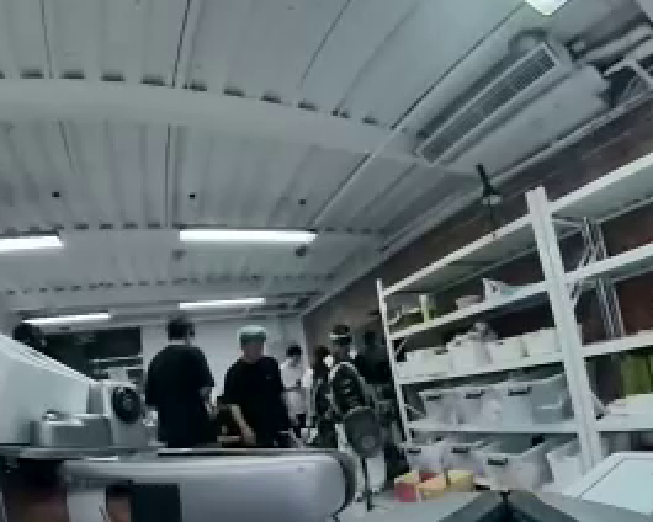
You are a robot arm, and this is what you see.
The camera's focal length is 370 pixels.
1. need distance the surface at (513, 225) to the surface at (452, 148)
Measure in centimetres. Leave out the unit.
78
2. Tell me the distance from the camera to the surface at (277, 309). Measure in centimetres. Leave out the unit.
602
3. From the camera, how far is the surface at (565, 343)? Measure in centimetres. Leave out the unit.
164
